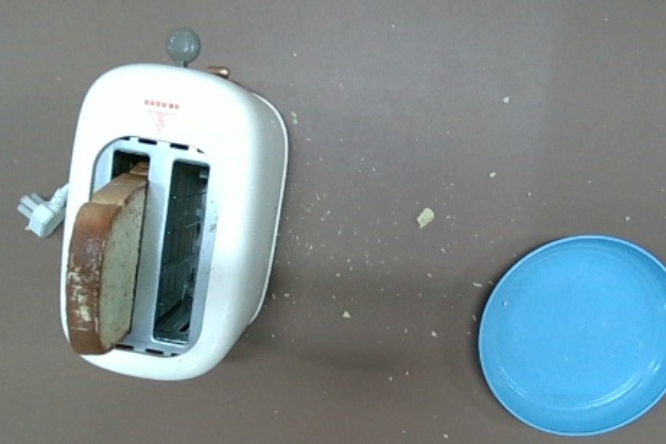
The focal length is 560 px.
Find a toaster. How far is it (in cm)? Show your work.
Position in the image: (205, 139)
Endpoints: (148, 378), (196, 40)
Size in pixels = √((196 − 148)² + (378 − 40)²) = 341 px
Physical size ≈ 23.7 cm
Depth = focal length × physical size ÷ size in pixels = 560 × 23.7 ÷ 341 = 38.9 cm
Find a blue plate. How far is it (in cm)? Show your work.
Position in the image: (584, 326)
Endpoints: (583, 236), (583, 434)
Size in pixels = 434 − 236 = 198 px
Physical size ≈ 19.6 cm
Depth = focal length × physical size ÷ size in pixels = 560 × 19.6 ÷ 198 = 55.4 cm
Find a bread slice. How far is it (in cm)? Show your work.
Position in the image: (103, 258)
Endpoints: (91, 353), (113, 179)
Size in pixels = √((113 − 91)² + (353 − 179)²) = 175 px
Physical size ≈ 10.9 cm
Depth = focal length × physical size ÷ size in pixels = 560 × 10.9 ÷ 175 = 34.9 cm
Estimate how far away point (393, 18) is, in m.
0.506
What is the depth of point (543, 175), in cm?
52.6
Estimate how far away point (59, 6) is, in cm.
51.2
